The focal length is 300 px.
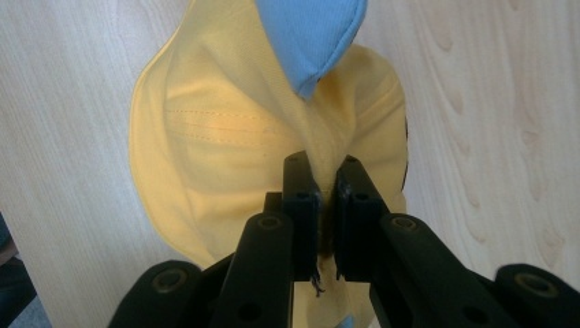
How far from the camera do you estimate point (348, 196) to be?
79mm

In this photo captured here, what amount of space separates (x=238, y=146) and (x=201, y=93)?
0.086 ft

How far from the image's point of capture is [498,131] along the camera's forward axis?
0.820ft

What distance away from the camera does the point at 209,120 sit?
0.370ft

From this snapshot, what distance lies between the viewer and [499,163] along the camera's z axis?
0.834 ft

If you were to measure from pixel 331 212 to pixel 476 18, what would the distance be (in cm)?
23.7

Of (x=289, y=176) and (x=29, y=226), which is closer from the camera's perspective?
(x=289, y=176)

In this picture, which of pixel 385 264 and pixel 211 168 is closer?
pixel 385 264

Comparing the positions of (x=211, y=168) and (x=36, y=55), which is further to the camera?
(x=36, y=55)

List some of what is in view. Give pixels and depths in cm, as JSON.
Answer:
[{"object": "yellow hat", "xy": [207, 137], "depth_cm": 11.4}]

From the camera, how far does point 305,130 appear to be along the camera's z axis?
84mm

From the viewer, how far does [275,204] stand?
8.6 cm

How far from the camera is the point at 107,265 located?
22.2 centimetres

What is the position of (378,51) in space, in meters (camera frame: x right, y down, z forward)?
(0.068, -0.086, 0.228)

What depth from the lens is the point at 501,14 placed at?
236 mm

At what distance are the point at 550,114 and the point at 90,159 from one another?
37.1 cm

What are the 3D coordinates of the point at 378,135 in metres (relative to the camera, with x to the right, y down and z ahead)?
(0.037, -0.011, 0.122)

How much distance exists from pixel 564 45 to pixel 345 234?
29.7 cm
